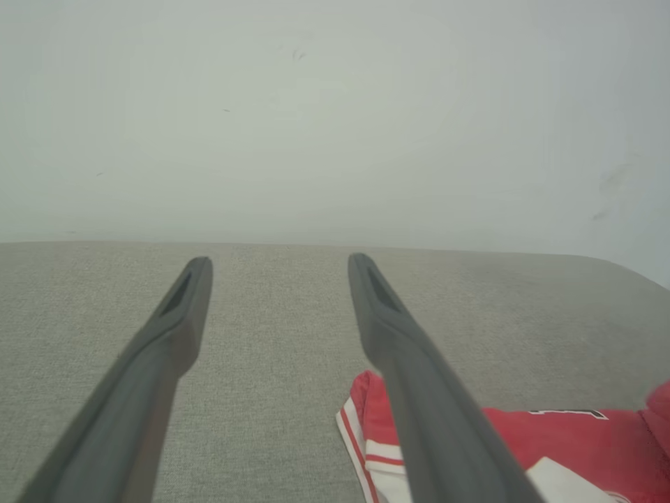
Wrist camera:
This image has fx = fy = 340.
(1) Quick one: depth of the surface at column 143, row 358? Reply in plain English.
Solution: In this image, the depth of the surface at column 143, row 358 is roughly 6.5 cm.
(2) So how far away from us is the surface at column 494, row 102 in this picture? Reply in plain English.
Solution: The surface at column 494, row 102 has a depth from the camera of 63.7 cm.
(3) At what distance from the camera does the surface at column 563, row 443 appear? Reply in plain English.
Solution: The depth of the surface at column 563, row 443 is 27.1 cm.
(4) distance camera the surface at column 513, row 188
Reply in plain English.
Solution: The estimated depth of the surface at column 513, row 188 from the camera is 74.6 cm.
